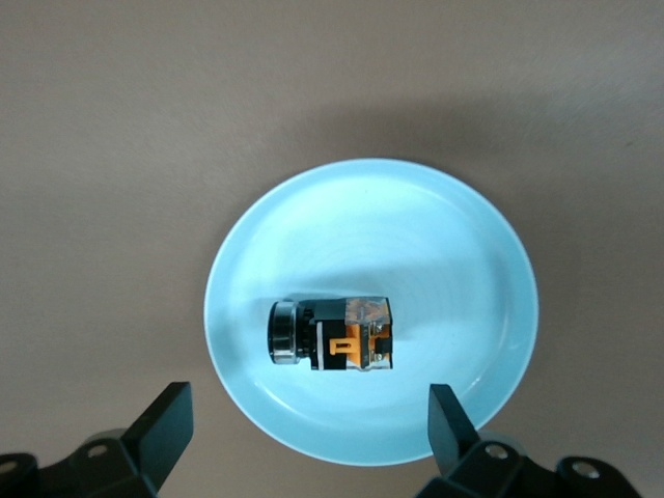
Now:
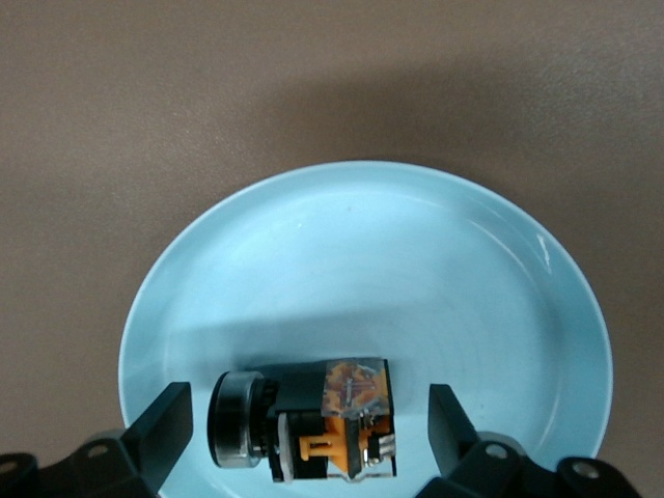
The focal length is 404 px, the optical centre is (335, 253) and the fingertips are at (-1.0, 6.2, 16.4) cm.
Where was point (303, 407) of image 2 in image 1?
[332, 318]
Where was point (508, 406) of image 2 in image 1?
[472, 334]
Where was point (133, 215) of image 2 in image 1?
[217, 191]
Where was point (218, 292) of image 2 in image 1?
[273, 246]
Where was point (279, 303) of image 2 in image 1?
[315, 254]
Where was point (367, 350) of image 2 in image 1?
[374, 290]
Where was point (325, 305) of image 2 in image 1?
[347, 257]
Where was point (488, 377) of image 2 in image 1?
[458, 314]
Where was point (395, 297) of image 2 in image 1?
[395, 253]
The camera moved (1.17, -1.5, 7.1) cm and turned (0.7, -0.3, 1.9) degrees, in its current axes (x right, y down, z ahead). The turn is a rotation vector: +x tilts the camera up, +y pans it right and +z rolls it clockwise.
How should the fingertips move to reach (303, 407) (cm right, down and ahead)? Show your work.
Same point in image 1: (332, 318)
Lens distortion: small
With the camera's turn undone = (332, 318) rotated by (-0.7, 0.3, -1.9) degrees = (336, 323)
Shift in y = 323 - 407 = -84 px
Pixels from centre = 323 - 253 = 70 px
Depth = (focal length × move down - pixels from centre × move ahead) / shift = (404 × (-1.5) - 70 × 7.1) / (-84) = (-606 - 497) / (-84) = -1103 / (-84) = 13.1 cm
Right of the camera = (x - centre x) × depth / focal length = (303 - 335) × 13.1 / 404 = -1.0 cm
Down from the camera = (y - centre y) × depth / focal length = (407 - 253) × 13.1 / 404 = 5.0 cm
Offset = (right, down, depth) - fingertips = (-1.0, 5.0, 13.1) - (-1.0, 6.2, 16.4) = (0.0, -1.2, -3.3) cm
Between the fingers? maybe
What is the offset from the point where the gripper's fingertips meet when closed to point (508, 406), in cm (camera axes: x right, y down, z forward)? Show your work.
Same point in image 1: (472, 334)
Lens distortion: small
With the camera's turn undone = (472, 334) rotated by (-0.7, 0.3, -1.9) degrees = (477, 335)
Shift in y = 335 - 406 = -71 px
Pixels from centre = 335 - 253 = 82 px
Depth = (focal length × move down - pixels from centre × move ahead) / shift = (404 × (-1.5) - 82 × 7.1) / (-71) = (-606 - 582.2) / (-71) = -1188.2 / (-71) = 16.7 cm
Right of the camera = (x - centre x) × depth / focal length = (508 - 335) × 16.7 / 404 = 7.2 cm
Down from the camera = (y - centre y) × depth / focal length = (406 - 253) × 16.7 / 404 = 6.3 cm
Offset = (right, down, depth) - fingertips = (7.2, 6.3, 16.7) - (-1.0, 6.2, 16.4) = (8.2, 0.1, 0.3) cm
Between the fingers? no
